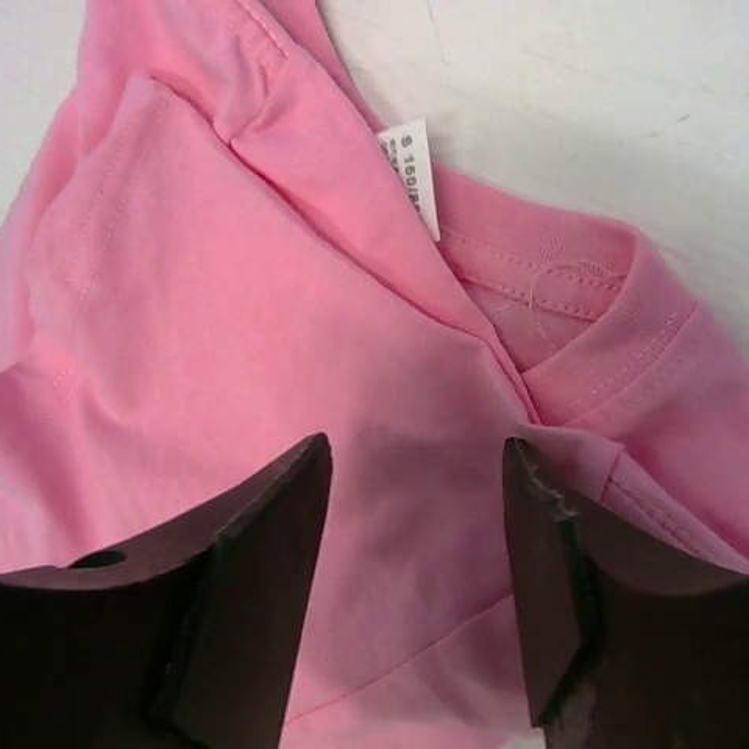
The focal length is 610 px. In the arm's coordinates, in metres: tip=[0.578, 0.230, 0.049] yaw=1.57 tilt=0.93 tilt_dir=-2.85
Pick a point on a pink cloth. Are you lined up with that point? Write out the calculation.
Pink cloth: pixel (212, 284)
Spot straight below the gripper: (422, 449)
Error right in the image: about -0.067 m
Error up in the image: about 0.046 m
Image right, in the arm's axes = (cos(yaw), sin(yaw)) = (cos(1.57), sin(1.57)) = (0.001, 1.000)
Image up, in the arm's axes = (-sin(yaw), cos(yaw)) = (-1.000, 0.001)
Move = error right * image right + error up * image up = -0.067 * (0.001, 1.000) + 0.046 * (-1.000, 0.001) = (-0.046, -0.067) m
Goal = tip + move = (0.578, 0.230) + (-0.046, -0.067) = (0.532, 0.163) m
Distance to move = sqrt((-0.046)^2 + (-0.067)^2) = 0.081 m
Lined up (within 0.02 m)? 0.081 >= 0.02, so no
